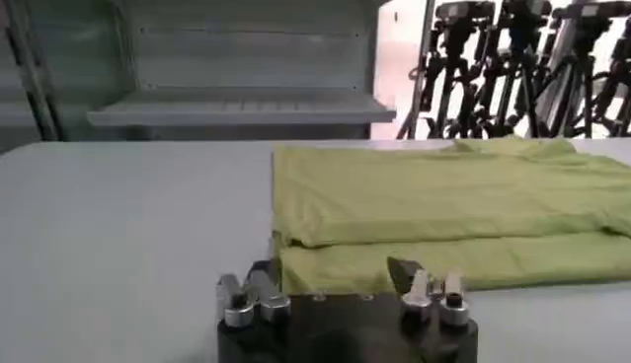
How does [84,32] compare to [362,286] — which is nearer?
[362,286]

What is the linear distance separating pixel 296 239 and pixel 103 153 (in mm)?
347

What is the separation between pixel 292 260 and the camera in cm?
25.3

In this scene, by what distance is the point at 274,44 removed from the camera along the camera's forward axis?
123.7cm

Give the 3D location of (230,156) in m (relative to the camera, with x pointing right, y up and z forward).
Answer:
(-0.119, 0.035, 0.459)

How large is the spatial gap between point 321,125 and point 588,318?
3.894ft

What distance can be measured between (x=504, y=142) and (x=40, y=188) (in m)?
0.657

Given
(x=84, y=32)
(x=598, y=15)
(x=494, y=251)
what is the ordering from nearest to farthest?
(x=494, y=251) → (x=84, y=32) → (x=598, y=15)

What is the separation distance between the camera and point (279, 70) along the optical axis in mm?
1276

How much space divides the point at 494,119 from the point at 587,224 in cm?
106.3

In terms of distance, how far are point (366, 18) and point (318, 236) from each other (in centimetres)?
118.6

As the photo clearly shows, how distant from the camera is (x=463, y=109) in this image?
3.547 ft

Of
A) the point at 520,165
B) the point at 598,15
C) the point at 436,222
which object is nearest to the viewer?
the point at 436,222

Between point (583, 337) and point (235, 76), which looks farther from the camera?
point (235, 76)

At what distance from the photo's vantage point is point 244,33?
1.208 m

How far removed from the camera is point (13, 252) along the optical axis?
0.838 feet

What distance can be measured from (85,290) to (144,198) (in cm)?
13.6

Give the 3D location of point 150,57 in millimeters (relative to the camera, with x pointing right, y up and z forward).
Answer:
(-607, 456, 1199)

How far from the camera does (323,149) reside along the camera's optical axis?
0.490 metres

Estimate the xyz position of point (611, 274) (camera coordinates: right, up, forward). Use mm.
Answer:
(227, -72, 246)

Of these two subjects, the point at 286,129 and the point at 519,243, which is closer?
the point at 519,243

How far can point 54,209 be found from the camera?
31.5 cm

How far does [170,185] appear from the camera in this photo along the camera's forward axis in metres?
0.369
